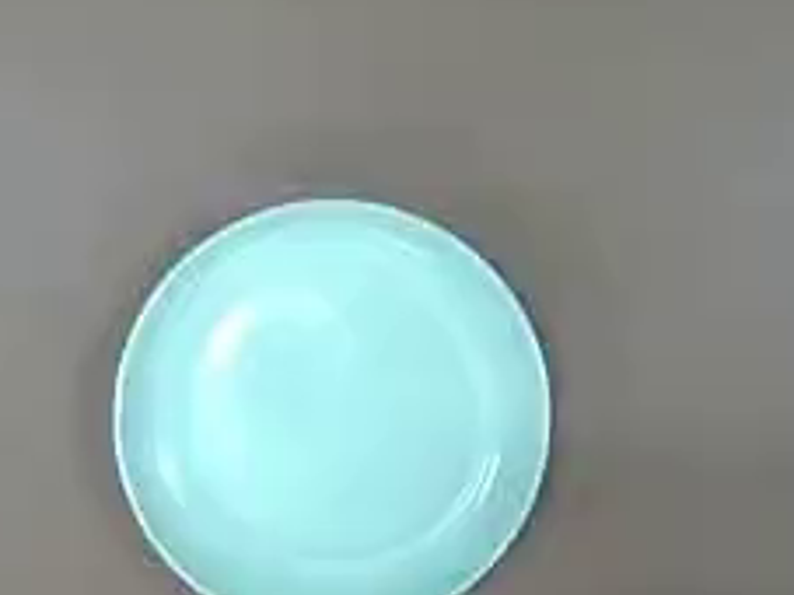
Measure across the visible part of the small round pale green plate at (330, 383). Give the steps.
Real size ≈ 19.8 cm
Opposite edges: (117, 418), (547, 418)
Size in pixels = 547 - 117 = 430 px
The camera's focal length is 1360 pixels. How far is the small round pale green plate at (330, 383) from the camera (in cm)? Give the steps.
Distance = focal length × real size / size in pixels = 1360 × 19.8 / 430 = 62.6 cm
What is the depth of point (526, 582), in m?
0.648
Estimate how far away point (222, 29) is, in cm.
62.4
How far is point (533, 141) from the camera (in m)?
0.629
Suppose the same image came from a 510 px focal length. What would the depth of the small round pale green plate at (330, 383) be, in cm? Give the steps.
Distance = focal length × real size / size in pixels = 510 × 19.8 / 430 = 23.5 cm
